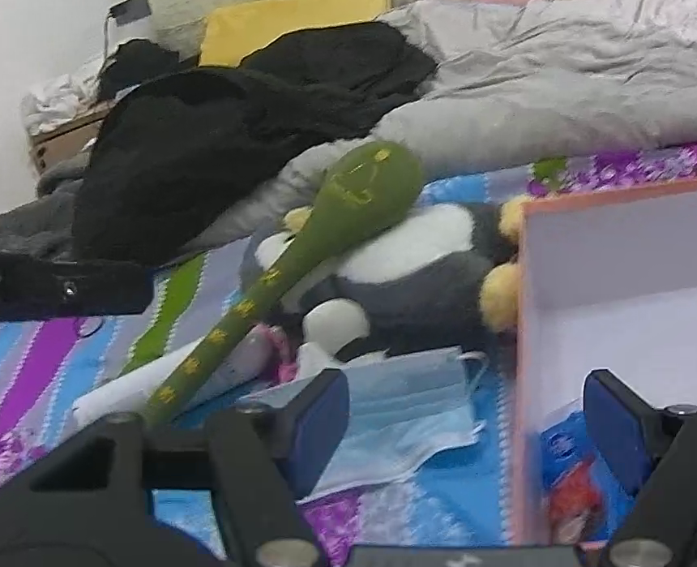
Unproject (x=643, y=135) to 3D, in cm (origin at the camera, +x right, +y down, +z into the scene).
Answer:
(37.6, -19.0, 69.1)

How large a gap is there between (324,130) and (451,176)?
193 millimetres

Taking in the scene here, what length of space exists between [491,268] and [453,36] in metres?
0.774

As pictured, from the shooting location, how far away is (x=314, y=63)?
1.041 m

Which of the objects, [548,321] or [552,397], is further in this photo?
[548,321]

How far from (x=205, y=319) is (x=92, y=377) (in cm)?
15.7

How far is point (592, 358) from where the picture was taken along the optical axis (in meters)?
0.484

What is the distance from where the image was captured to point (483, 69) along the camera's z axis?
95.7 cm

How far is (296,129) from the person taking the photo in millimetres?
820

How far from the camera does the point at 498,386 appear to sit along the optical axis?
491mm

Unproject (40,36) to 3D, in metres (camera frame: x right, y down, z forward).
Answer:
(-1.166, -0.844, 1.857)

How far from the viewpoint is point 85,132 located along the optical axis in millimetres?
1851

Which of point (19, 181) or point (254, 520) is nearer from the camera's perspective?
point (254, 520)

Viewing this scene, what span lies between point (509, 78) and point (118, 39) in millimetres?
1767

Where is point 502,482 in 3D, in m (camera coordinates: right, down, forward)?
(0.106, 0.145, 0.409)

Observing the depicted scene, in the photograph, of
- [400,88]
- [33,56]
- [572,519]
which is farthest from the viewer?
[33,56]

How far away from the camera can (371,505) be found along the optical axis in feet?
1.410

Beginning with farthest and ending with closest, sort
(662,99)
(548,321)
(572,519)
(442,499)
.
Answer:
(662,99)
(548,321)
(442,499)
(572,519)

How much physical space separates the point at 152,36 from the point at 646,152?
74.55 inches

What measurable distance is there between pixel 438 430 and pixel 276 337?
20.7 cm

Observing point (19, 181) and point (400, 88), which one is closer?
point (400, 88)

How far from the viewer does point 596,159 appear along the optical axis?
0.712 m

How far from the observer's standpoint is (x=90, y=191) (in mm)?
840
